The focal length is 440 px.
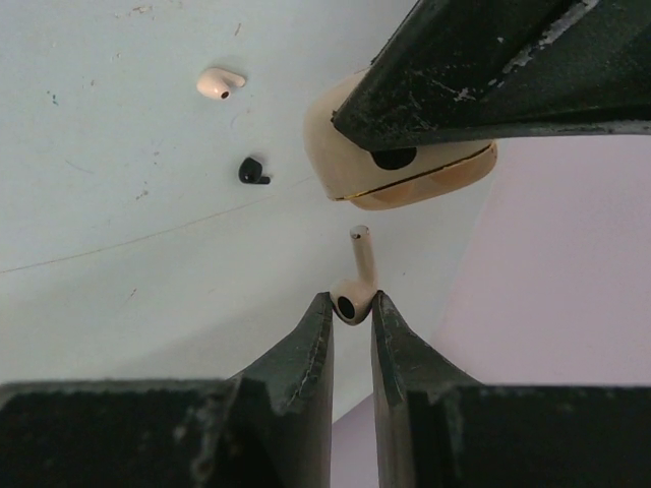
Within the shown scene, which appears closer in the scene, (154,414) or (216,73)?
(154,414)

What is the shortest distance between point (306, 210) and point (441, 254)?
337mm

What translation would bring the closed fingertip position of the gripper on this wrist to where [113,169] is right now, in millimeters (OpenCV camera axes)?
(-124, -58, 95)

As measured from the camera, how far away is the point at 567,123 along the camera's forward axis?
0.094 metres

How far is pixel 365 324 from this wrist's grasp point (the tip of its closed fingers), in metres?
0.446

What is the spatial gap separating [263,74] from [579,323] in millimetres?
595

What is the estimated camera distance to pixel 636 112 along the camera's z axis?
0.089 metres

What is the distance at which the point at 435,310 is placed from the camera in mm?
766

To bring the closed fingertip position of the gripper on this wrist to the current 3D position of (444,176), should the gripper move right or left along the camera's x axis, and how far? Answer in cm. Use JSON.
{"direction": "right", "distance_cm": 2.3}

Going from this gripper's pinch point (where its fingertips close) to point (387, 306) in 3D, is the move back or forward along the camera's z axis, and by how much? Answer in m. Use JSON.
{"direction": "back", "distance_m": 0.028}

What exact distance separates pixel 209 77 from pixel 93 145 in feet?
0.230

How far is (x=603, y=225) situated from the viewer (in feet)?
1.867

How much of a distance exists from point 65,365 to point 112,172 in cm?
13.4

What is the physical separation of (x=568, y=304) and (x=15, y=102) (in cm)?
68.3

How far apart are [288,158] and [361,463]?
553 mm

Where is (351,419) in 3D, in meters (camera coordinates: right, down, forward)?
(0.046, 0.301, 0.747)

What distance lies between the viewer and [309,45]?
0.291 m

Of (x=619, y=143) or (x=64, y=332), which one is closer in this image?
(x=64, y=332)

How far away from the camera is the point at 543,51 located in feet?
0.289

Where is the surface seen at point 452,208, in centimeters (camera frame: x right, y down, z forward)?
(17.5, -4.8, 59.3)

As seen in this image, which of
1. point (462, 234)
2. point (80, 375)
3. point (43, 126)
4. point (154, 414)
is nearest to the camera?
point (154, 414)

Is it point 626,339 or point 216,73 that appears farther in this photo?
point 626,339

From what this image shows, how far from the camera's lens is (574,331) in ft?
2.099

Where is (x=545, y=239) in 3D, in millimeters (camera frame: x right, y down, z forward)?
(329, -7, 630)

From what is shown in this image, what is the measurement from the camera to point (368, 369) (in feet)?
2.210

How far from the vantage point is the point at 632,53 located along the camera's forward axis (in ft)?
0.276

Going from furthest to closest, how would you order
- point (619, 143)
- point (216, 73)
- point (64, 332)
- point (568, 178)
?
point (568, 178)
point (619, 143)
point (64, 332)
point (216, 73)
